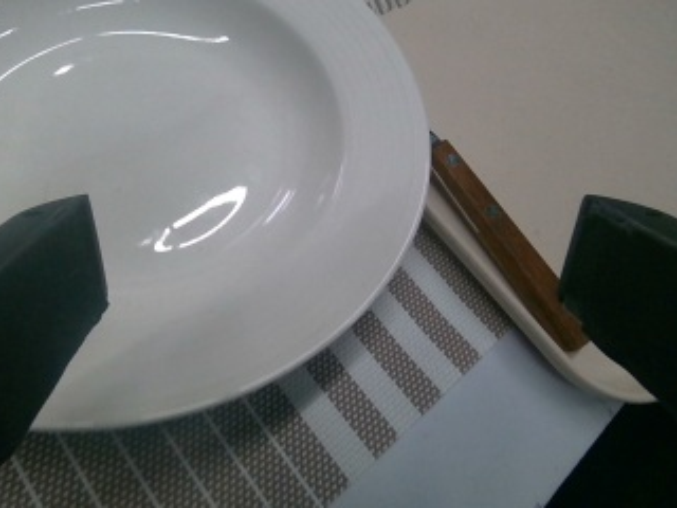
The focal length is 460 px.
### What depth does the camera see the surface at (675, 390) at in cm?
7.2 cm

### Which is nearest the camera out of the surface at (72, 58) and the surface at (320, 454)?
the surface at (320, 454)

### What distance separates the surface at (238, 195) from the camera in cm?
17.5 cm

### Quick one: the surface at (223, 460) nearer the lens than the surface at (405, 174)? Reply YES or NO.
YES

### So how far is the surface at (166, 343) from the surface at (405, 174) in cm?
9.9 cm

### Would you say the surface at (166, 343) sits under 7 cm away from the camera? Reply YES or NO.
NO

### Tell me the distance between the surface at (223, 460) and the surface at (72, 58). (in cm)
16.7 cm

